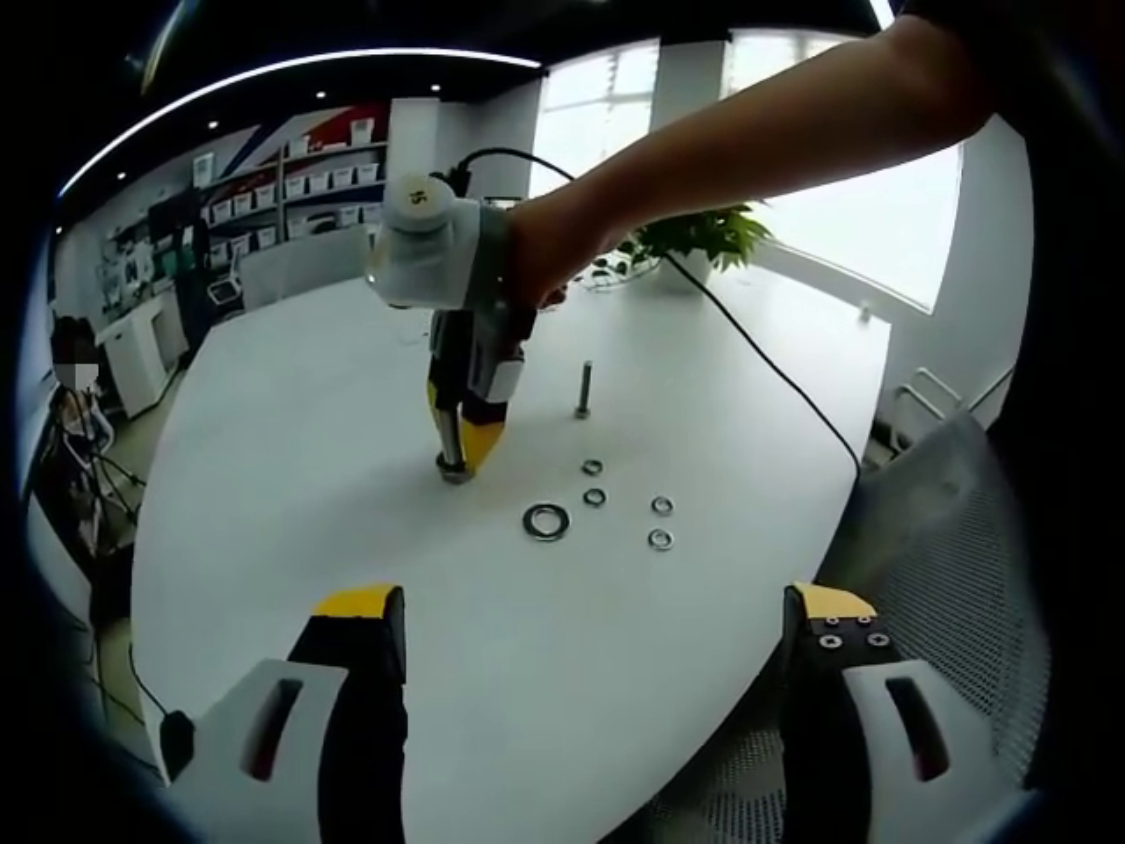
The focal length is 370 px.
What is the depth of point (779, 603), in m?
0.217
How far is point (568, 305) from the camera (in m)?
0.701
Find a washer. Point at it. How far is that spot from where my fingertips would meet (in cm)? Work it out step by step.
Where the fingertips would meet: pixel (593, 604), depth: about 11.6 cm
Washer: pixel (533, 510), depth: about 27.5 cm
Ahead = object depth - fingertip depth = 27.5 - 11.6 = 15.9 cm
Right of the fingertips: about -4.1 cm
Down from the fingertips: about 0.2 cm
Distance = sqrt(ahead^2 + right^2 + down^2) = sqrt(15.9^2 + (-4.1)^2 + 0.2^2) = 16.4 cm
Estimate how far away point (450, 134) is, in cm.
350.2
